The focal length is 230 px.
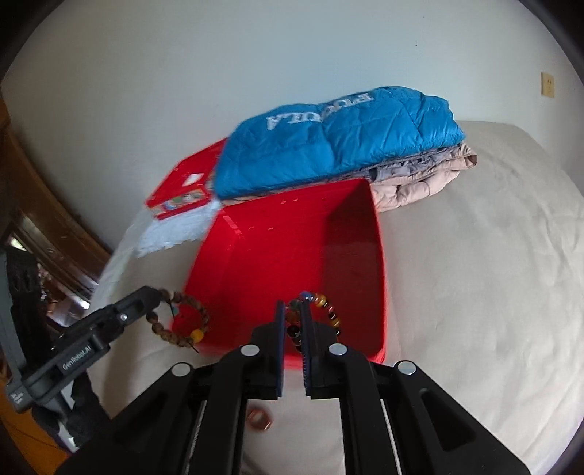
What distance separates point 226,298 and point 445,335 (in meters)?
0.30

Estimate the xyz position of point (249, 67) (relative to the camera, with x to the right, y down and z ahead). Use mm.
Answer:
(-112, -476, 437)

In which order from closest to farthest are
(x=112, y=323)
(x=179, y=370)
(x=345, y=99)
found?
(x=179, y=370) < (x=112, y=323) < (x=345, y=99)

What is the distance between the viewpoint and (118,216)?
0.98 meters

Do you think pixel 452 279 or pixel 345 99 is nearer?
pixel 452 279

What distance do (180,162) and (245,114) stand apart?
0.31 m

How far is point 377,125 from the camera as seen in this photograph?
0.959 feet

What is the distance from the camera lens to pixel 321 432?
0.17m

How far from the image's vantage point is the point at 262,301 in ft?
1.00

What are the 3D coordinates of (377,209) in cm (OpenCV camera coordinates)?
(12.9, -6.0, 32.0)

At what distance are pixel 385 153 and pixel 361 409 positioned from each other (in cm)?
33.4

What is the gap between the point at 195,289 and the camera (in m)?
0.30

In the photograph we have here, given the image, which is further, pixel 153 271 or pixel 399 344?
pixel 153 271

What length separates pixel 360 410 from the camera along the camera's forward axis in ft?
0.16

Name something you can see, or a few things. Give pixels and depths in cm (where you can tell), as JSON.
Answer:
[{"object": "multicoloured bead bracelet", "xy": [325, 311]}, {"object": "folded blue jacket", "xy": [336, 143], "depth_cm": 32.4}, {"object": "red box", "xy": [292, 256], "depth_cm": 33.8}]

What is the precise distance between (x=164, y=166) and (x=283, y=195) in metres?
0.65

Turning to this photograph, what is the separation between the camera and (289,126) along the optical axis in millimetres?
382

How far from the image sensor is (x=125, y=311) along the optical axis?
0.430 feet
